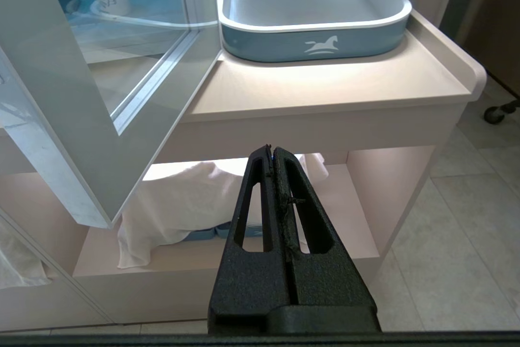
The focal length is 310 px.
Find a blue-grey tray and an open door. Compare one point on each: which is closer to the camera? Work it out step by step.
Blue-grey tray: pixel (312, 29), depth ≈ 49.6 cm
Open door: pixel (58, 121), depth ≈ 22.0 cm
Comparison: 22.0 < 49.6
Closer to the camera: open door
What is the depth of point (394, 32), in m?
0.515
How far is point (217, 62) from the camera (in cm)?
54.5
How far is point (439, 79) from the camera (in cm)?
47.1
